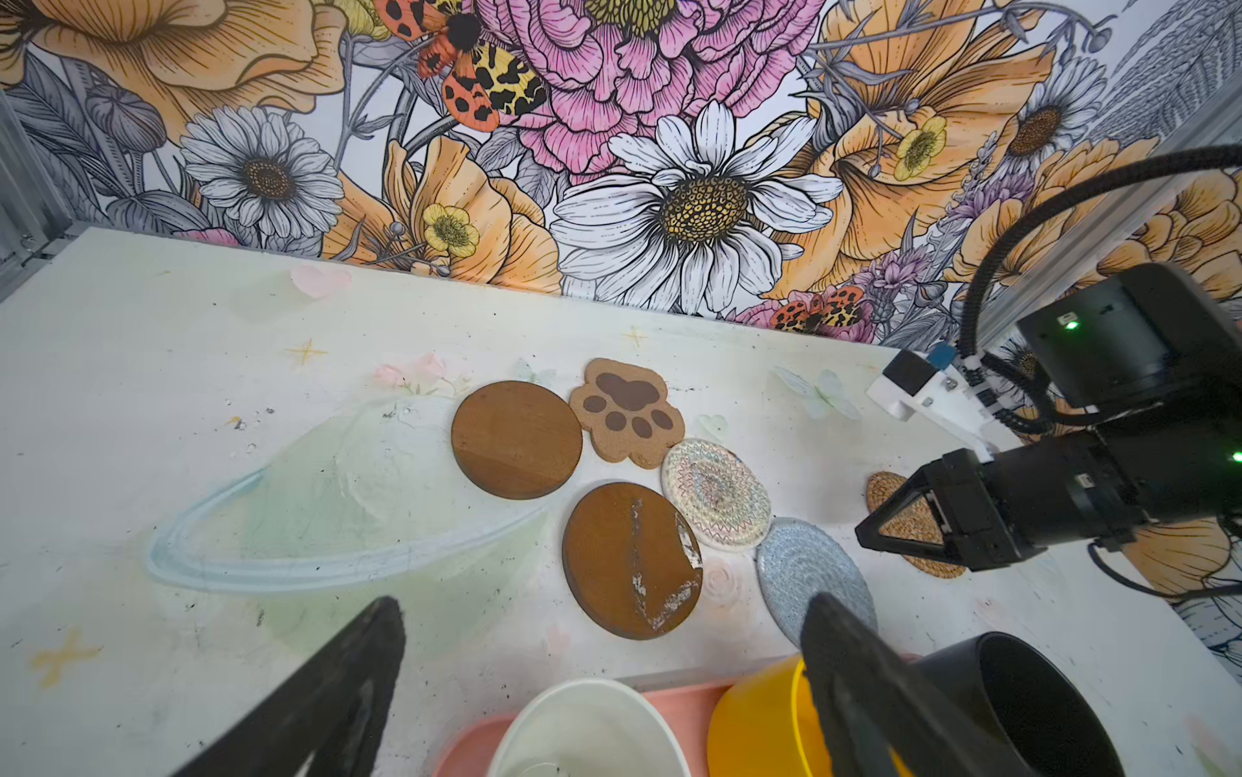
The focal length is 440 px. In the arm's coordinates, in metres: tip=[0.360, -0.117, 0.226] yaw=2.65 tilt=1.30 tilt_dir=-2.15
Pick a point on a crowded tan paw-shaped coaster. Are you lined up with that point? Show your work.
Crowded tan paw-shaped coaster: pixel (623, 408)
Going straight down, the gripper lands at: (520, 736)
Error right in the image ≈ 0.083 m
Error up in the image ≈ 0.262 m
Image right, in the arm's axes = (cos(yaw), sin(yaw)) = (cos(2.65), sin(2.65)) = (-0.882, 0.472)
Image up, in the arm's axes = (-sin(yaw), cos(yaw)) = (-0.472, -0.882)
Move = error right · image right + error up · image up = 0.083 · (-0.882, 0.472) + 0.262 · (-0.472, -0.882) = (-0.197, -0.192) m
Target = tip + move = (0.360, -0.117) + (-0.197, -0.192) = (0.163, -0.309) m
Length of the move = √((-0.197)² + (-0.192)²) = 0.275 m
Lined up (within 0.02 m)? 0.275 ≥ 0.02, so no
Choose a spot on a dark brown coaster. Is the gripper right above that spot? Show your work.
Dark brown coaster: pixel (631, 557)
Going straight down, the gripper lands at: (520, 736)
Error right in the image ≈ 0.083 m
Error up in the image ≈ 0.119 m
Image right, in the arm's axes = (cos(yaw), sin(yaw)) = (cos(2.65), sin(2.65)) = (-0.882, 0.472)
Image up, in the arm's axes = (-sin(yaw), cos(yaw)) = (-0.472, -0.882)
Move = error right · image right + error up · image up = 0.083 · (-0.882, 0.472) + 0.119 · (-0.472, -0.882) = (-0.129, -0.066) m
Target = tip + move = (0.360, -0.117) + (-0.129, -0.066) = (0.231, -0.183) m
Length of the move = √((-0.129)² + (-0.066)²) = 0.145 m
Lined up (within 0.02 m)? 0.145 ≥ 0.02, so no
